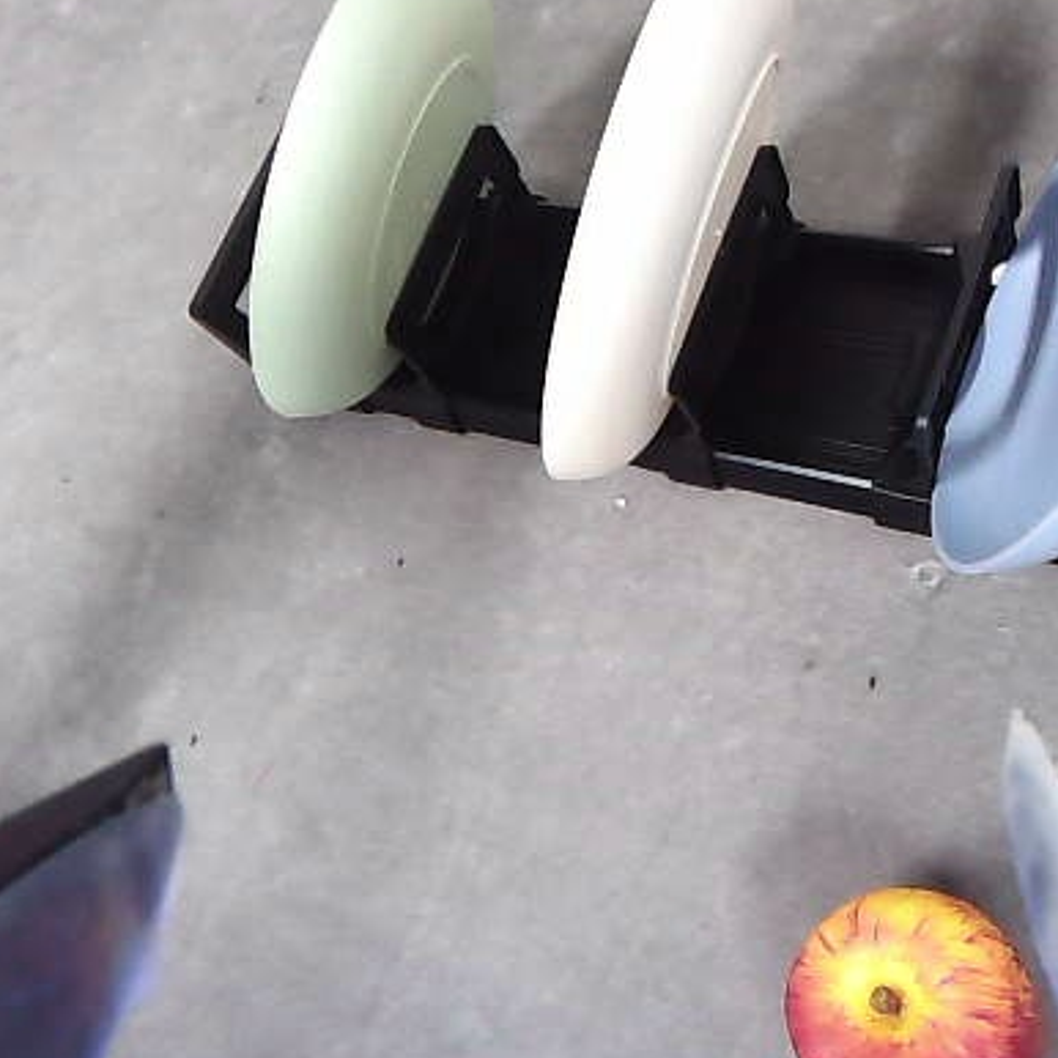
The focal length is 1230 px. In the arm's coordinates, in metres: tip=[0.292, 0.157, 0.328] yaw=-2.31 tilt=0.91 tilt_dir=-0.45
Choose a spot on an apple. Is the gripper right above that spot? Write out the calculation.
Apple: pixel (914, 999)
Spot straight below the gripper: (911, 1038)
Offset right in the picture ≈ 0.001 m
Offset up in the picture ≈ 0.011 m
Picture right, in the arm's axes = (cos(yaw), sin(yaw)) = (cos(-2.31), sin(-2.31)) = (-0.674, -0.739)
Picture up, in the arm's axes = (-sin(yaw), cos(yaw)) = (0.739, -0.674)
Move = offset right × picture right + offset up × picture up = 0.001 × (-0.674, -0.739) + 0.011 × (0.739, -0.674) = (0.007, -0.008) m
Goal = tip + move = (0.292, 0.157) + (0.007, -0.008) = (0.299, 0.149) m
Distance to move = √(0.007² + (-0.008)²) = 0.011 m
Lined up (within 0.02 m)? 0.011 < 0.02, so yes
